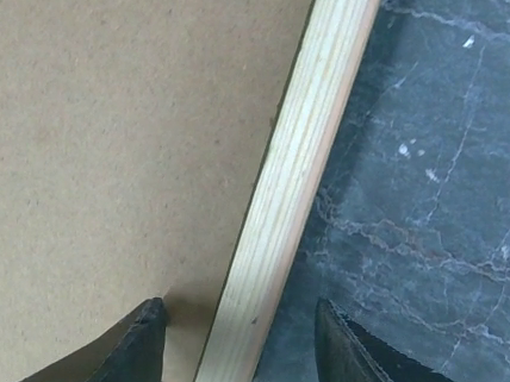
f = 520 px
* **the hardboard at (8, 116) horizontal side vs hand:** Left
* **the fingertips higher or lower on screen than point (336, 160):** Lower
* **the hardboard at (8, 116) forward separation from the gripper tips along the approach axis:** 46 millimeters
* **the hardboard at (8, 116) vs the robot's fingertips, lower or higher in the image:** Higher
